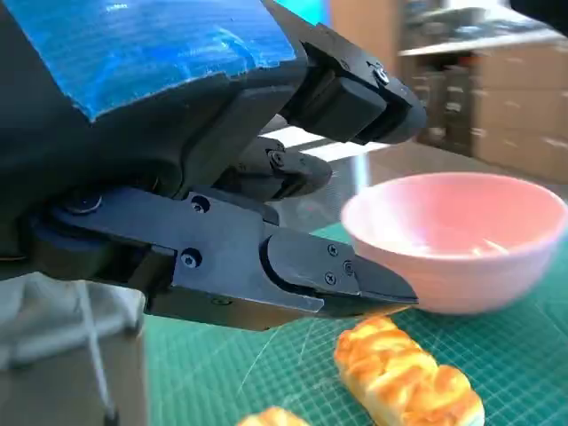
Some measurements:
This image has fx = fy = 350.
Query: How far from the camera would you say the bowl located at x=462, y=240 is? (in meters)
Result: 0.386 meters
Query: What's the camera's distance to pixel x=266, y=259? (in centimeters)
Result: 8.2 centimeters
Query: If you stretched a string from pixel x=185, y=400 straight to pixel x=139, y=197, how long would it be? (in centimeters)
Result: 28.1 centimeters
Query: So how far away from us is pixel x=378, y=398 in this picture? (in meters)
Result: 0.227 meters
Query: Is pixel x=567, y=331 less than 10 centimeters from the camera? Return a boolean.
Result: False
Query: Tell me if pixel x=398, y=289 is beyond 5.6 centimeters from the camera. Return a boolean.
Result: True
